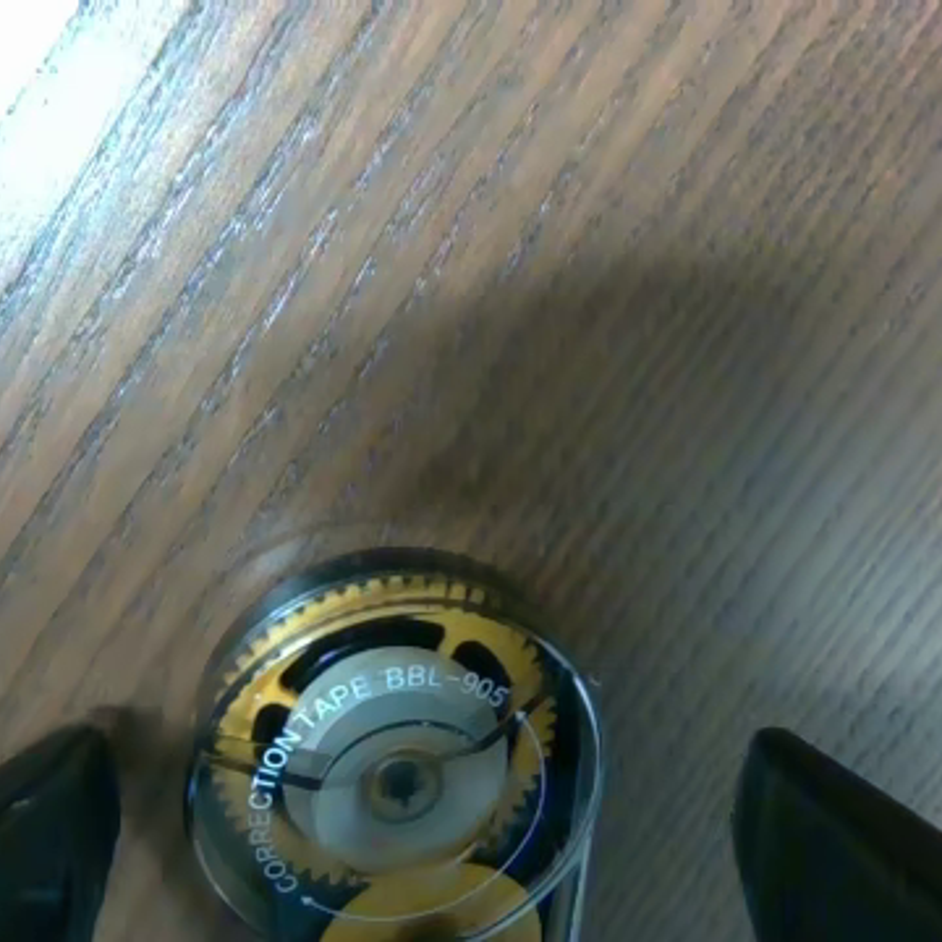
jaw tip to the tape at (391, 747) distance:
4 millimeters.
